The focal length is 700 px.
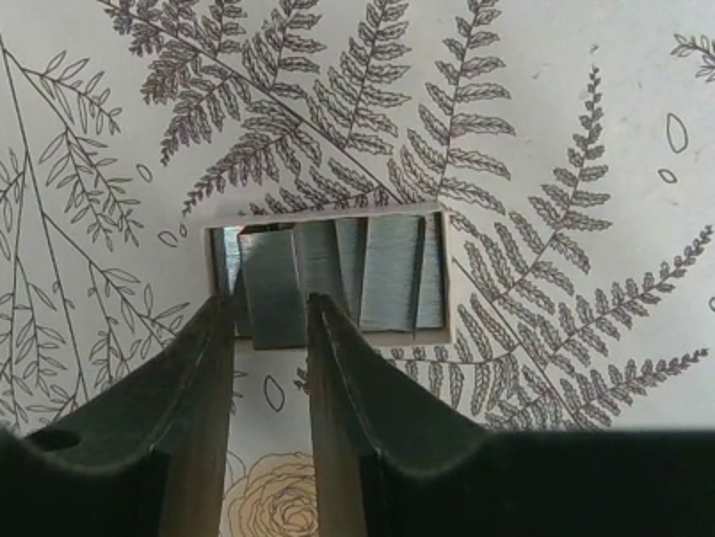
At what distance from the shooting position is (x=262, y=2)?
15.1 centimetres

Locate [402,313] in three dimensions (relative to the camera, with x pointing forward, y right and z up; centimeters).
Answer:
(15.5, 0.9, -1.0)

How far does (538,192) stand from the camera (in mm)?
161

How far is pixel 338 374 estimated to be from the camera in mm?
101

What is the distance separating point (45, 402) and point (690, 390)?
0.16m

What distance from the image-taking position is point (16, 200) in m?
0.16

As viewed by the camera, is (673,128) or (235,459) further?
(235,459)

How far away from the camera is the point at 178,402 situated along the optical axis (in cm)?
8.8

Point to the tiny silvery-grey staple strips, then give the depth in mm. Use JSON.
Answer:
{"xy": [329, 272], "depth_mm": 153}

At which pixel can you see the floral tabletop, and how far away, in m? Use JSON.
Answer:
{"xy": [561, 2], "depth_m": 0.150}

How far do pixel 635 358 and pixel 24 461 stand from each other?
0.508 feet

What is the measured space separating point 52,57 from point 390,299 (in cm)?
9.7

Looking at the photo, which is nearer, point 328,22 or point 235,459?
point 328,22

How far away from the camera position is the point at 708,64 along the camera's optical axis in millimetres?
153

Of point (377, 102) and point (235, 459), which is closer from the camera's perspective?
point (377, 102)

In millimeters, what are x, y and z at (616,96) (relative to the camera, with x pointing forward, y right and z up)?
(155, 55, 37)

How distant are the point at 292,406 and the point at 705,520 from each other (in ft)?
0.48

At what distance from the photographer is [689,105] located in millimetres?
155

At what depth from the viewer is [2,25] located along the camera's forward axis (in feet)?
0.50
